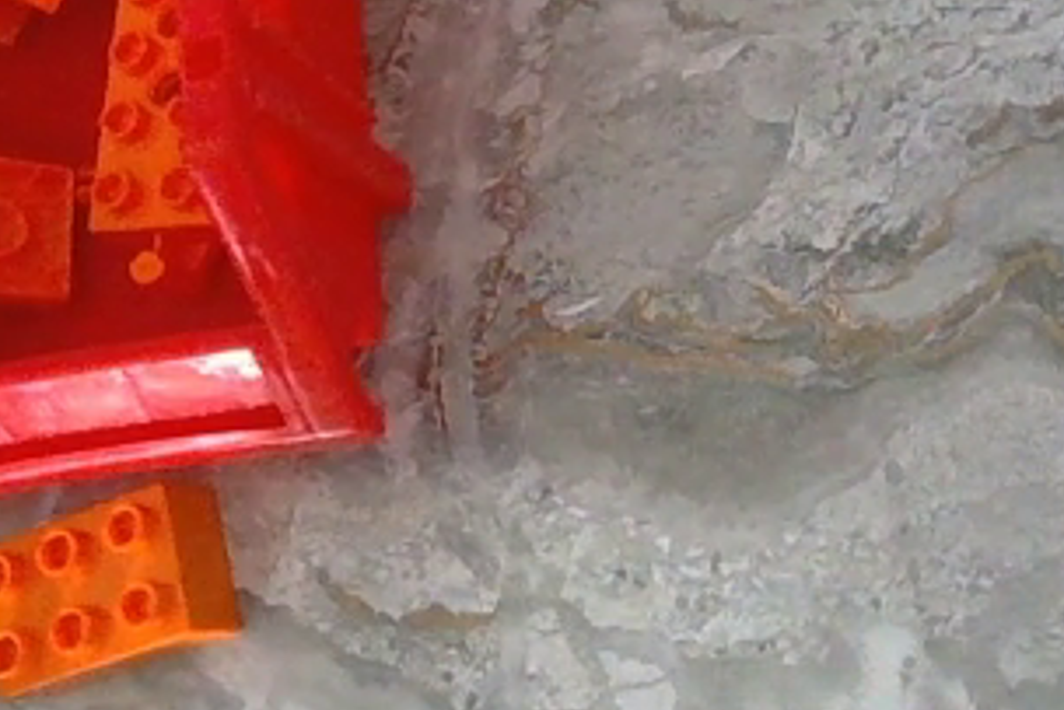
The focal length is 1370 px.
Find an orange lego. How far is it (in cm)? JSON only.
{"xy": [110, 585], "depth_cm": 27.3}
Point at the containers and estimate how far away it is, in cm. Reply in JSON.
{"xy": [295, 103], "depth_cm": 24.2}
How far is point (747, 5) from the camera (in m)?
0.285
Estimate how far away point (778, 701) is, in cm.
25.0
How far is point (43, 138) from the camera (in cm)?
32.2
